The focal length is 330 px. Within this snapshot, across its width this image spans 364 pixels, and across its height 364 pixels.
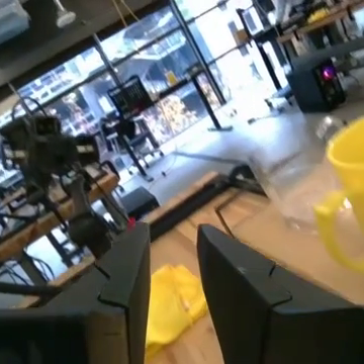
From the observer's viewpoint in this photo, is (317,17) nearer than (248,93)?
Yes

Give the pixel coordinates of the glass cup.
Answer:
(304,192)

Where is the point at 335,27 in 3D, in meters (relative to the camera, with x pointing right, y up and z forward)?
(1.592, 1.613, 3.572)

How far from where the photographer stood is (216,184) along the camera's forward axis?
3.000ft

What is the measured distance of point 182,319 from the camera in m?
0.50

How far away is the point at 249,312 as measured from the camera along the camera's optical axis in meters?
0.07

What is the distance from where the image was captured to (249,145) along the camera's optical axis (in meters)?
3.94

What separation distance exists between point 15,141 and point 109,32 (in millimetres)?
4368

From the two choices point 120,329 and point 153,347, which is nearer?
point 120,329

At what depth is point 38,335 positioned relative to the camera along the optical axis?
0.107 ft

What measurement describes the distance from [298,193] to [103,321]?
388 millimetres

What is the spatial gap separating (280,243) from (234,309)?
267 mm

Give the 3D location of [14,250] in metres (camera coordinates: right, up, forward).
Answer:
(-0.918, -0.375, 1.719)

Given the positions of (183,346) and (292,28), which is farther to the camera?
(292,28)

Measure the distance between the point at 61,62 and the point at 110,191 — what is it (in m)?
3.22

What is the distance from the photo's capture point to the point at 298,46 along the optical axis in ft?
12.53

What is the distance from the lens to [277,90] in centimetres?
467.2

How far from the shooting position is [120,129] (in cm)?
476.1
